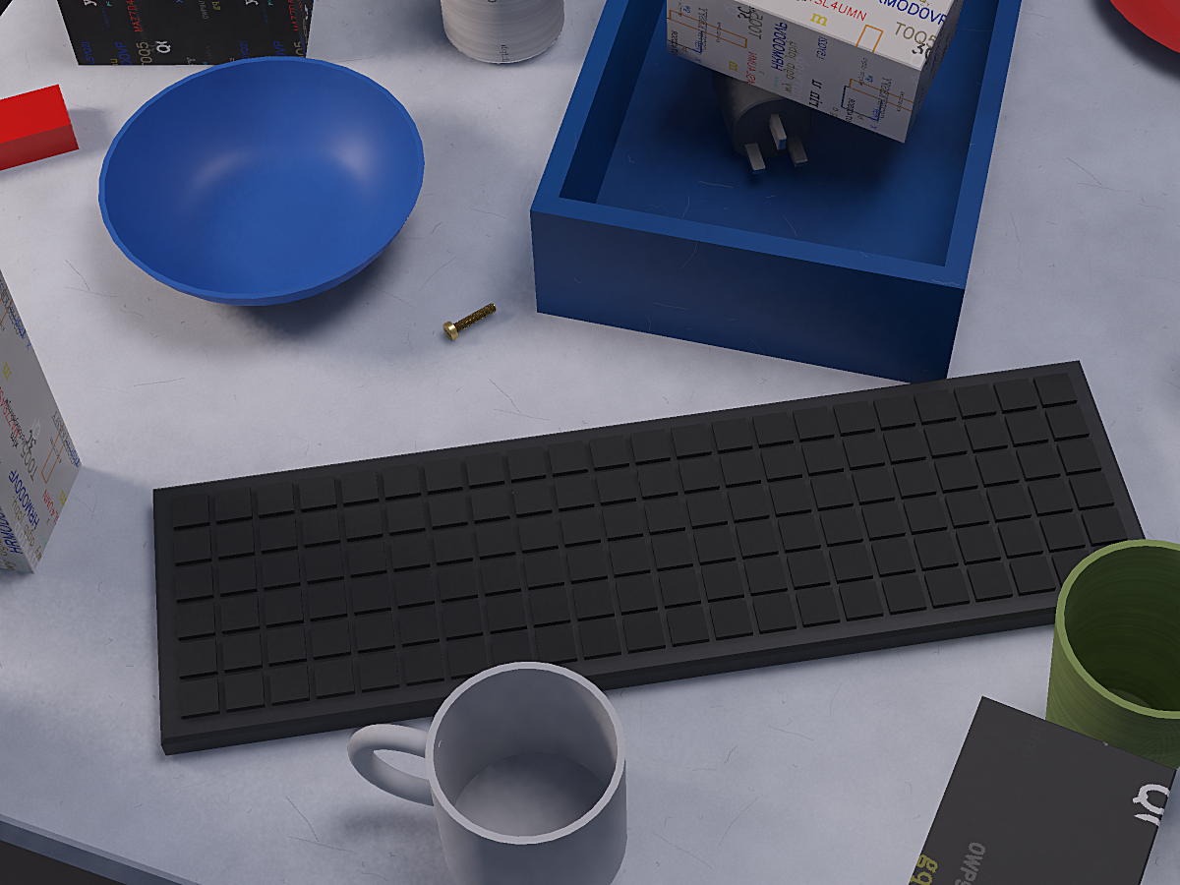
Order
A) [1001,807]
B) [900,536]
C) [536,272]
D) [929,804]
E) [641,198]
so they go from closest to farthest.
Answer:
[1001,807], [929,804], [900,536], [536,272], [641,198]

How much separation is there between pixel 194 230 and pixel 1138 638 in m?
0.500

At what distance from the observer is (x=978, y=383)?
3.021ft

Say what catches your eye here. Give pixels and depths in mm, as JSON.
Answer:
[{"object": "mug", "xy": [515, 777], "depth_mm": 823}, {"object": "bolt", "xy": [467, 322], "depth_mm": 959}]

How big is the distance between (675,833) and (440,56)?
1.529ft

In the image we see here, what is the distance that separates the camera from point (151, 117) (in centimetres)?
100.0

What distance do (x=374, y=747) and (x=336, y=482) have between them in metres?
0.166

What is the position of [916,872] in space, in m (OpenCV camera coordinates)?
(0.104, 0.137, 0.632)

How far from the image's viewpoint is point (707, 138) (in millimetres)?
1029

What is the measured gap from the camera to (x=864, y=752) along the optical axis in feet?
2.725

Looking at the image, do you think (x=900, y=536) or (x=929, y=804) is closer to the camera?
(x=929, y=804)

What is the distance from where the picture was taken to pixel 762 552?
2.847 ft

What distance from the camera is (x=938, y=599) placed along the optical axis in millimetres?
852

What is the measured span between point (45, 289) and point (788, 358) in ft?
1.211

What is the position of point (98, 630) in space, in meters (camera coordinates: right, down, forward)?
(-0.217, 0.083, 0.873)

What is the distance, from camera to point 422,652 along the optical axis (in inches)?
33.20

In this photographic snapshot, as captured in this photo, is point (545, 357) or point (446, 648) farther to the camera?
point (545, 357)

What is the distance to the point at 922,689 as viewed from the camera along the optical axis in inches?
33.33
